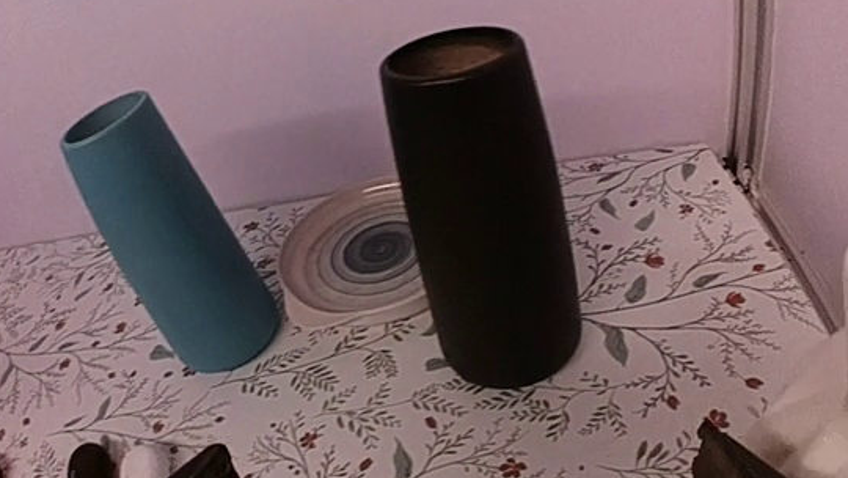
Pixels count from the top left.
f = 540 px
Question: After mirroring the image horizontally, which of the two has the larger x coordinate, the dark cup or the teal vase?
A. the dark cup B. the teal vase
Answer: B. the teal vase

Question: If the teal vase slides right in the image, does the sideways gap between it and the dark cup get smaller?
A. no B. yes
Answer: B. yes

